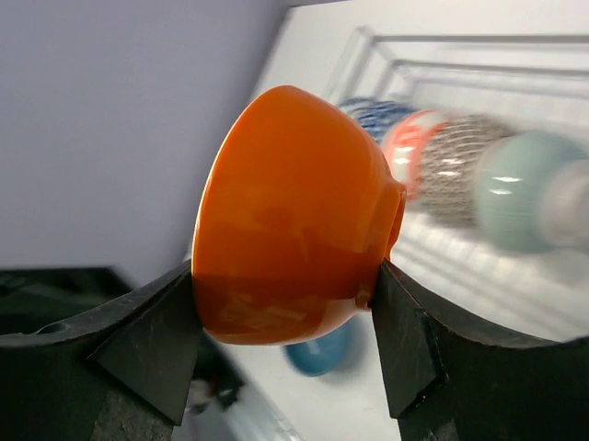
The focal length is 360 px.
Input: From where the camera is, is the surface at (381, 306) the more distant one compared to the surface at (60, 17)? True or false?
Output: false
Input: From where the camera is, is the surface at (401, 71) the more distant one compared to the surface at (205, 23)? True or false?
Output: false
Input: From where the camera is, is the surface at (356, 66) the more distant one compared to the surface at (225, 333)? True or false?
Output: true
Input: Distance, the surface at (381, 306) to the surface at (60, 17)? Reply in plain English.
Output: The 3D distance between the surface at (381, 306) and the surface at (60, 17) comes to 0.767 m.
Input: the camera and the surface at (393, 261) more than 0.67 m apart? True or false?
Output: false
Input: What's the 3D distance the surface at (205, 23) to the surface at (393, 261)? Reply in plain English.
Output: A straight line from the surface at (205, 23) to the surface at (393, 261) would be 0.639 m long.
